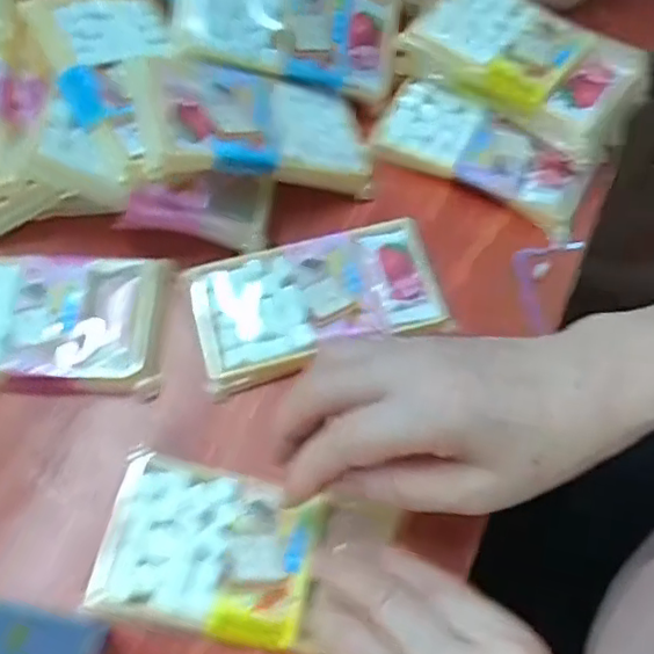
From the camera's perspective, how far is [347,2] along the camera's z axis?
1.399 ft

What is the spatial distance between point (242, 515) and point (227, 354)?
3.36 inches

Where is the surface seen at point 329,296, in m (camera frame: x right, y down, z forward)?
(0.002, -0.017, 0.378)

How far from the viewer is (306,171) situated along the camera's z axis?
396mm

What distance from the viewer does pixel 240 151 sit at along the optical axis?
37.6 cm

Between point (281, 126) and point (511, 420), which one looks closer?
point (511, 420)

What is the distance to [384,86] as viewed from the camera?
1.450 ft

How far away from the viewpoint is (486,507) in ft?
0.926

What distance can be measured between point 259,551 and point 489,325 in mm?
178

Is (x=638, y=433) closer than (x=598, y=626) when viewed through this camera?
Yes

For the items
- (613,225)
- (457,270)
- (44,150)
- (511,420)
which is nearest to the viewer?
(511,420)

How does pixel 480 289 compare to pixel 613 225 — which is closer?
pixel 480 289

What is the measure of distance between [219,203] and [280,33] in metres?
0.114

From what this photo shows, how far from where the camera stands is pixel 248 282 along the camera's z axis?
382 millimetres

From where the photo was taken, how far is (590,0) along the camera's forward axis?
499 mm

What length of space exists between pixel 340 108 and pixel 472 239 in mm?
115

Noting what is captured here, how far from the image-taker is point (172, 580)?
317 mm

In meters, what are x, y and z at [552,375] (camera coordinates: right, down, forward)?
(0.092, 0.020, 0.285)

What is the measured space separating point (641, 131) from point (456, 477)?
1.517 ft

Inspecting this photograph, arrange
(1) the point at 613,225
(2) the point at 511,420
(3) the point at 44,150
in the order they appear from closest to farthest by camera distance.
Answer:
(2) the point at 511,420, (3) the point at 44,150, (1) the point at 613,225

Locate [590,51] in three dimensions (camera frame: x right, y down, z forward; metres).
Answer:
(0.161, -0.168, 0.427)

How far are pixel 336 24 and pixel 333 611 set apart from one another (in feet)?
1.093

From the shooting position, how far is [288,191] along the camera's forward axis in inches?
16.25
